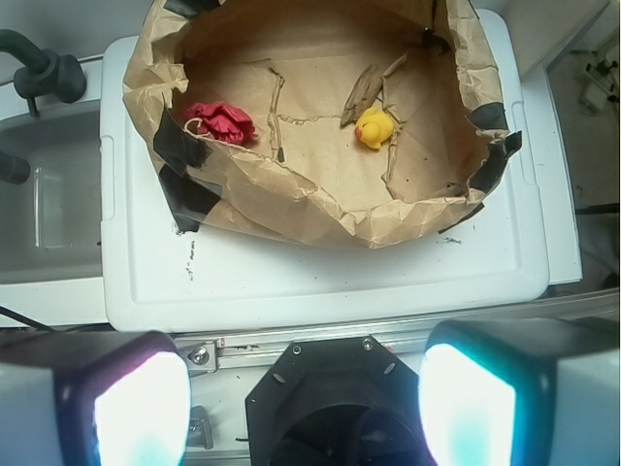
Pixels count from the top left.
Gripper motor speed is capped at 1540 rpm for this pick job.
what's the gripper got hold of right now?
Nothing, it's empty.

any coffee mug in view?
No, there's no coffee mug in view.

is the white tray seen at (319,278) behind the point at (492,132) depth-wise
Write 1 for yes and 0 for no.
1

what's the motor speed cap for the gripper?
1540 rpm

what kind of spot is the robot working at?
A white surface beside a sink

